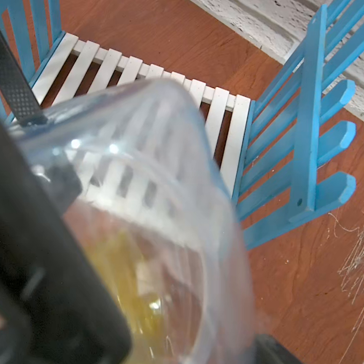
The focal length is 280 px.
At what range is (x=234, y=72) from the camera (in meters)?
0.474

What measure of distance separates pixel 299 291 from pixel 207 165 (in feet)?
0.552

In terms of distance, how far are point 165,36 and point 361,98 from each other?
12.46 inches

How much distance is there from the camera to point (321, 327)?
0.344 metres

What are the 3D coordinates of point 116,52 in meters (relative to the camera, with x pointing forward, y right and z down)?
(0.401, -0.097, -0.174)

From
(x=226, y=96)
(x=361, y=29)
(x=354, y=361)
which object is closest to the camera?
(x=361, y=29)

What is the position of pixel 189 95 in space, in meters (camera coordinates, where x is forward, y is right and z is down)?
(0.409, 0.006, -0.111)

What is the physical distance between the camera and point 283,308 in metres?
0.340

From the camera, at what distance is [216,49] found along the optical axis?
48.4 centimetres

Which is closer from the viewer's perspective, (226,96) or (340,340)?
(340,340)

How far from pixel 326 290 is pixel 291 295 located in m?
0.042

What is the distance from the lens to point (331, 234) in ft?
1.309

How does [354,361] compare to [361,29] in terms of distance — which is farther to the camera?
[354,361]

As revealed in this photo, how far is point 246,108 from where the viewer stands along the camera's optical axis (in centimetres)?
42.7

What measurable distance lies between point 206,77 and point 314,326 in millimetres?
330

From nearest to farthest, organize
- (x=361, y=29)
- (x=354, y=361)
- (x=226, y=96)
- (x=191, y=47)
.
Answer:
(x=361, y=29)
(x=354, y=361)
(x=226, y=96)
(x=191, y=47)

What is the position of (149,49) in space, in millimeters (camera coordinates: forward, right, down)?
(447, -54, -192)

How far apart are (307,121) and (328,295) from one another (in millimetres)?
205

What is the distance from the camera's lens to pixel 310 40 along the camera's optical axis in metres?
0.308

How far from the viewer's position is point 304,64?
29.9 centimetres

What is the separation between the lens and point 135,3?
0.482 meters

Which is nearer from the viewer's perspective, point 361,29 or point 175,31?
point 361,29

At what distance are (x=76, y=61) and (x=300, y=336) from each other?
0.410m
